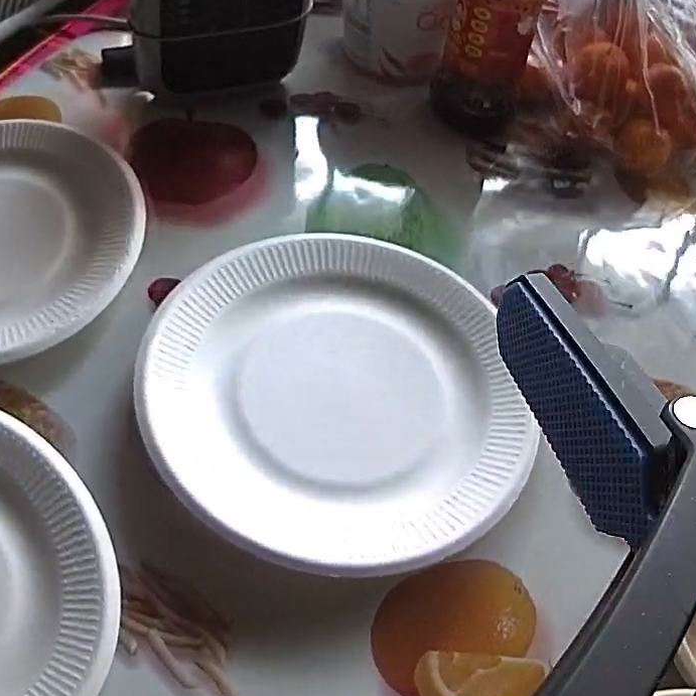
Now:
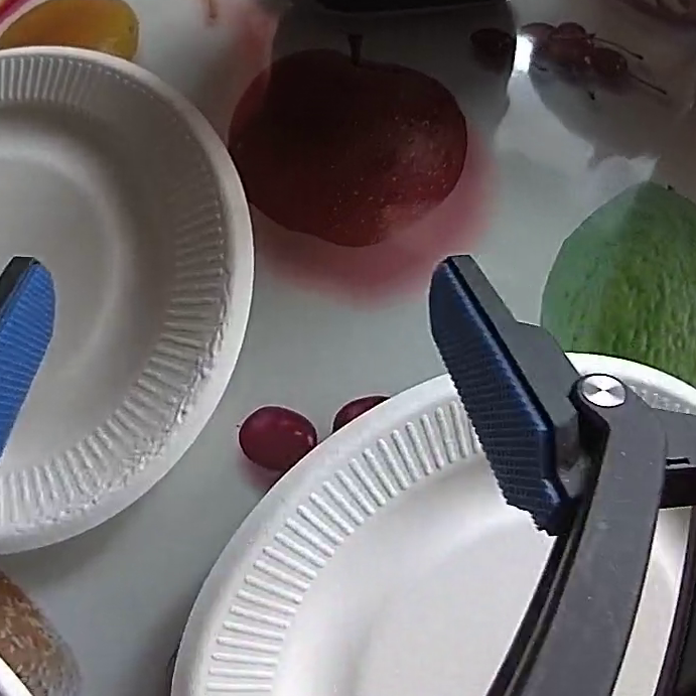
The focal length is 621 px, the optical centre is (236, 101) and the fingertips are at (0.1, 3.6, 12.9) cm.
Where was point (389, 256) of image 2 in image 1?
[219, 207]
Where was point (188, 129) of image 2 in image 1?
[106, 154]
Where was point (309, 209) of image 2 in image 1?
[173, 190]
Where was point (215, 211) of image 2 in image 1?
[123, 185]
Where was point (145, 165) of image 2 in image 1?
[83, 173]
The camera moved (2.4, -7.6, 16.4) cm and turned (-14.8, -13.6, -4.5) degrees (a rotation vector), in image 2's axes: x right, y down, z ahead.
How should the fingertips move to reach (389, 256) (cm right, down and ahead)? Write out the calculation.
Match in image 1: (219, 207)
Lens distortion: small
Without the rotation = (219, 207) rotated by (14.8, 13.6, 4.5) degrees = (366, 50)
Parallax in y = 50 − 256 = -206 px
Pixels from centre = 50 − 101 = -51 px
Depth = (focal length × move down − pixels from centre × move ahead) / parallax = (621 × (-7.6) − (-51) × 16.4) / (-206) = (-4719.6 − (-836.4)) / (-206) = -3883.2 / (-206) = 18.9 cm
Right of the camera ≈ 4.8 cm
Down from the camera ≈ 4.9 cm
Offset = (right, down, depth) − fingertips = (4.8, 4.9, 18.9) − (0.1, 3.6, 12.9) = (4.7, 1.3, 6.0) cm
If I closed now, would that point be between the fingertips? no
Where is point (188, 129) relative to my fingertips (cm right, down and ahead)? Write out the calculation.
Match in image 1: (106, 154)
Lens distortion: small
Without the rotation = (106, 154) rotated by (14.8, 13.6, 4.5) degrees = (258, -12)
Parallax in y = -12 − 129 = -141 px
Pixels from centre = -12 − 101 = -113 px
Depth = (focal length × move down − pixels from centre × move ahead) / parallax = (621 × (-7.6) − (-113) × 16.4) / (-141) = (-4719.6 − (-1853.2)) / (-141) = -2866.4 / (-141) = 20.3 cm
Right of the camera = (x − centre x) × depth / focal length = (188 − 236) × 20.3 / 621 = -1.6 cm
Down from the camera = (y − centre y) × depth / focal length = (129 − 101) × 20.3 / 621 = 0.9 cm
Offset = (right, down, depth) − fingertips = (-1.6, 0.9, 20.3) − (0.1, 3.6, 12.9) = (-1.7, -2.7, 7.4) cm
If I closed now, would that point be between the fingertips? no
